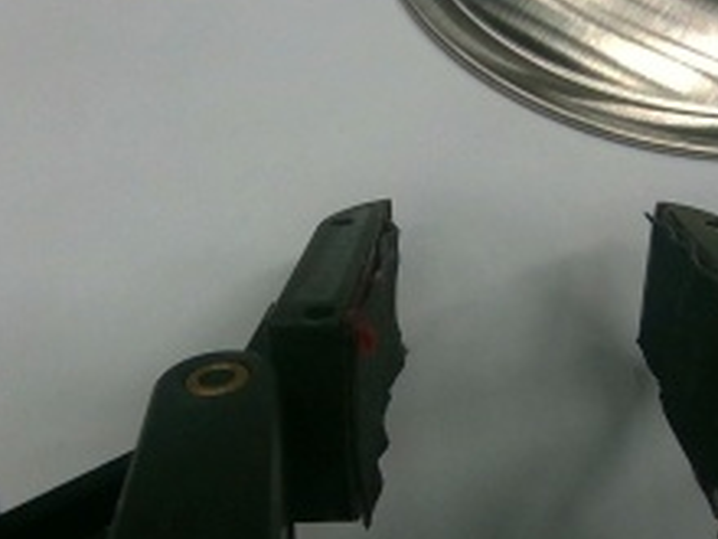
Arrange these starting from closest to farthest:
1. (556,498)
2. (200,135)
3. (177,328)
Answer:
(556,498), (177,328), (200,135)

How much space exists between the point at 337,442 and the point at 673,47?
0.367ft

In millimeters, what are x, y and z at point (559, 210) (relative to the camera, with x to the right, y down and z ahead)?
(36, -10, 122)

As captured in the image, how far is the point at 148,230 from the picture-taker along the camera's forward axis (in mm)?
129

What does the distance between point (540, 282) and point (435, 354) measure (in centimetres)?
2.1

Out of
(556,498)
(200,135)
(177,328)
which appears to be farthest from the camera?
(200,135)

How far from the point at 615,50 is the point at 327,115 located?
2.32 inches

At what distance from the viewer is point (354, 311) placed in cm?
6.9

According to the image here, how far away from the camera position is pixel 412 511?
0.100 metres

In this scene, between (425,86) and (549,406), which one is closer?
(549,406)

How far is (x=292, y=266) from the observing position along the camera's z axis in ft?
0.400

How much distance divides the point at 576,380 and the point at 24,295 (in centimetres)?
9.1

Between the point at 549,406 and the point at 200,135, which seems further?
the point at 200,135

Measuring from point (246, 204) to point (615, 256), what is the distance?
0.065 meters

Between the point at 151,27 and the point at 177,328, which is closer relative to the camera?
the point at 177,328

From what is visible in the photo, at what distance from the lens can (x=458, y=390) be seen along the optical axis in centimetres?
10.8

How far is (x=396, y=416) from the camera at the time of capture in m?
0.107

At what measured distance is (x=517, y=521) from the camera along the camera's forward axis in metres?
0.098

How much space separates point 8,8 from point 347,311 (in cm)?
13.5

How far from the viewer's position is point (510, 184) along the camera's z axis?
0.126 meters

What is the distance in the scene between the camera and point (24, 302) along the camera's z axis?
4.90 inches

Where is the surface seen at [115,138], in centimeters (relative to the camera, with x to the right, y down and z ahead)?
(-4.5, -2.5, 14.1)

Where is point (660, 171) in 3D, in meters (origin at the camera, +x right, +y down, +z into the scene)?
(0.055, -0.018, 0.123)
